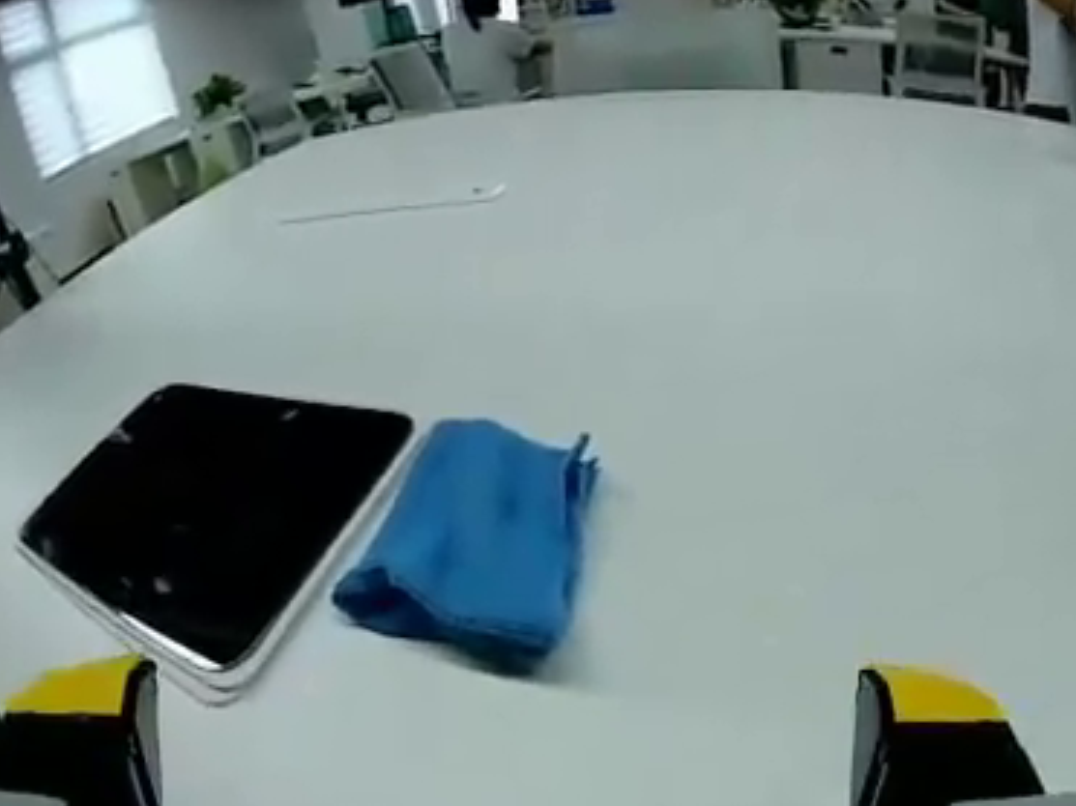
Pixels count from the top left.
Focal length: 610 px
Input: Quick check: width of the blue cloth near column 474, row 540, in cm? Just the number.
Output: 7.3
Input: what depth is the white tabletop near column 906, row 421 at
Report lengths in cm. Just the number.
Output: 22.9
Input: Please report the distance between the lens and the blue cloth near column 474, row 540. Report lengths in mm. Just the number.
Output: 207
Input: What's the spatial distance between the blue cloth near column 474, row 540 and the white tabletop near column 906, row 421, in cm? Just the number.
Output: 20.4
